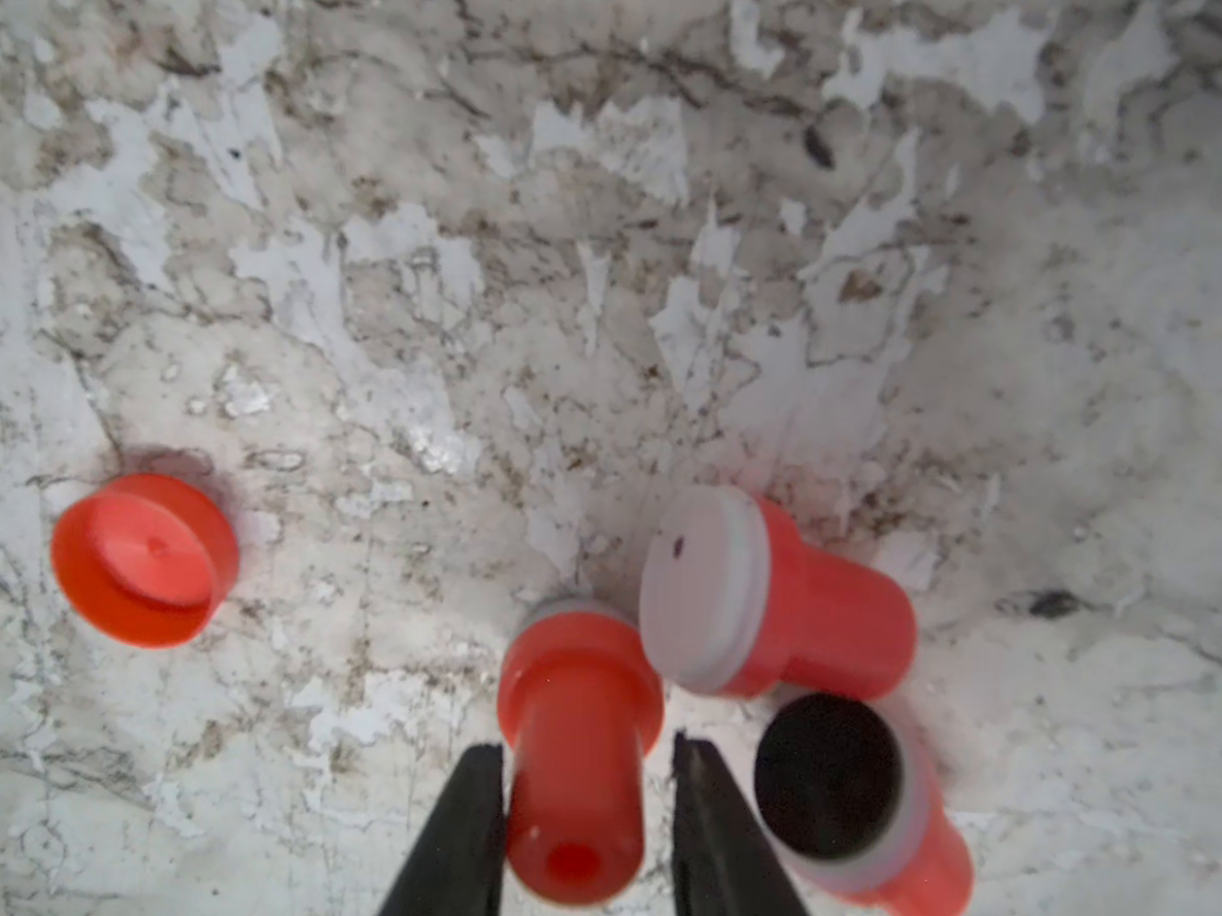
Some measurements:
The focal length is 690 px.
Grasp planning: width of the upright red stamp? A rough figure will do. 18 mm
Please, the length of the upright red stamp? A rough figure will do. 38 mm
